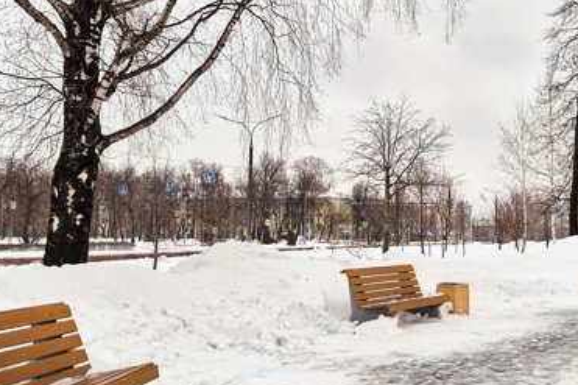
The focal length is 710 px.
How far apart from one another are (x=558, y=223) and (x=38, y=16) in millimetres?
57542

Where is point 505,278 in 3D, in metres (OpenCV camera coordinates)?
(4.15, 1.66, 13.16)

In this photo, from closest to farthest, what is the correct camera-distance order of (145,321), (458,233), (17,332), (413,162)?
(17,332), (145,321), (413,162), (458,233)

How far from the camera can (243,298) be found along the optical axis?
341 inches

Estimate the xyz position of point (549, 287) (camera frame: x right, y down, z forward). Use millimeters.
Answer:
(4991, 1846, 13050)

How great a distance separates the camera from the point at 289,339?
802 cm

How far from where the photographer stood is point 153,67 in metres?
9.40

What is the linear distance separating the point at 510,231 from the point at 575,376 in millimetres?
24994

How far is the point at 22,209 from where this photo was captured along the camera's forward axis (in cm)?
7700

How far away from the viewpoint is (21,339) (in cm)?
478

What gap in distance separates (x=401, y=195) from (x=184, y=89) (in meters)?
34.5

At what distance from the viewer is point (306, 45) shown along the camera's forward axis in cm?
911

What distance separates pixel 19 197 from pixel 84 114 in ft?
201

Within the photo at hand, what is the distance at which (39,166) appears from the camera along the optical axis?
30.8ft

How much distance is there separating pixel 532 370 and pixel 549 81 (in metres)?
21.8

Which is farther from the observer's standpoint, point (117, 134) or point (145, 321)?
point (117, 134)

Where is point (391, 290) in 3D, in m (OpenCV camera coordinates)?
(1.43, 1.36, 9.74)

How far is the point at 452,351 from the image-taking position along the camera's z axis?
7499 millimetres

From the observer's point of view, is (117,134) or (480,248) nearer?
(117,134)

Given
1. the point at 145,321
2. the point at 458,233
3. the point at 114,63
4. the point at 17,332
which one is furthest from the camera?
the point at 458,233

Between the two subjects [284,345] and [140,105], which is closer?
[284,345]

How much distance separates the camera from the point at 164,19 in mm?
9286

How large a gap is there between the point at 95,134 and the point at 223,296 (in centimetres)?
264
